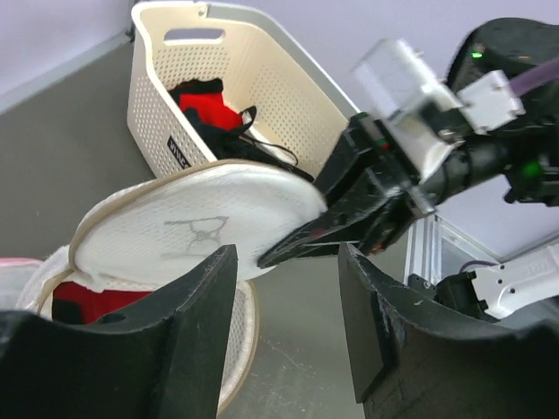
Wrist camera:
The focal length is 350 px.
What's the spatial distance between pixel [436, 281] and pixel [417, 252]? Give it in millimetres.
68 mm.
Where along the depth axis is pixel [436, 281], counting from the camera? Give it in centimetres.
70.8 cm.
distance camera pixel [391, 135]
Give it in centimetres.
21.5 cm.
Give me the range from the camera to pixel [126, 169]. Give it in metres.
0.539 m.
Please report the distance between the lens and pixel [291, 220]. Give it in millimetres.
235 mm.
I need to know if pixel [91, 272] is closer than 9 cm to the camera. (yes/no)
No.
